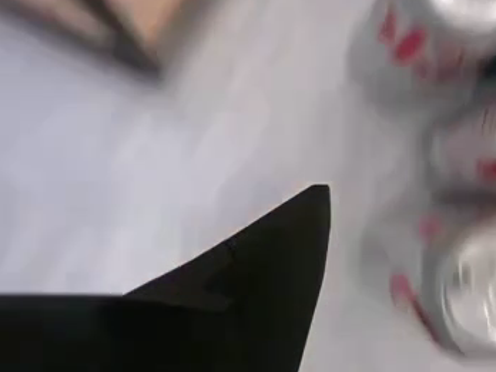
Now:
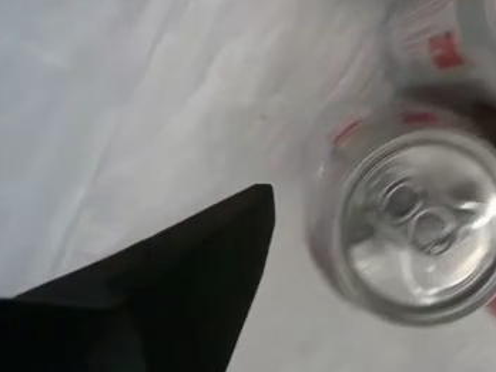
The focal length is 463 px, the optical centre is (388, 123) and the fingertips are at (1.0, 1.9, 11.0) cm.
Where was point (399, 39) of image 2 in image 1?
[442, 155]
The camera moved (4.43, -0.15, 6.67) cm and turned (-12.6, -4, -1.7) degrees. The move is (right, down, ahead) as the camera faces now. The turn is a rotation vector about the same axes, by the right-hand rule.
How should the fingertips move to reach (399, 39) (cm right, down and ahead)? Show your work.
In image 1: (442, 155)
Lens distortion: small
With the camera's turn undone = (442, 155) rotated by (12.6, 4, 1.7) degrees = (476, 54)
Parallax in x = 476 − 399 = 77 px
Pixels from centre = 476 − 388 = 88 px
Depth = (focal length × move right − pixels from centre × move ahead) / parallax = (463 × 4.43 − 88 × 6.67) / 77 = (2051.09 − 586.96) / 77 = 1464.13 / 77 = 19.0 cm
Right of the camera = (x − centre x) × depth / focal length = (399 − 388) × 19.0 / 463 = 0.5 cm
Down from the camera = (y − centre y) × depth / focal length = (39 − 123) × 19.0 / 463 = -3.4 cm
Offset = (right, down, depth) − fingertips = (0.5, -3.4, 19.0) − (1.0, 1.9, 11.0) = (-0.5, -5.3, 8.0) cm
If I closed now, would that point be between the fingertips? no
